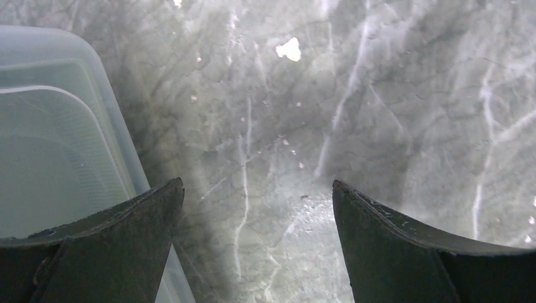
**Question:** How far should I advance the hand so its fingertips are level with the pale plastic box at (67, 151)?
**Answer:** 0.031 m

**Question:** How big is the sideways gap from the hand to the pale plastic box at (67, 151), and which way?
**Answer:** 0.126 m to the left

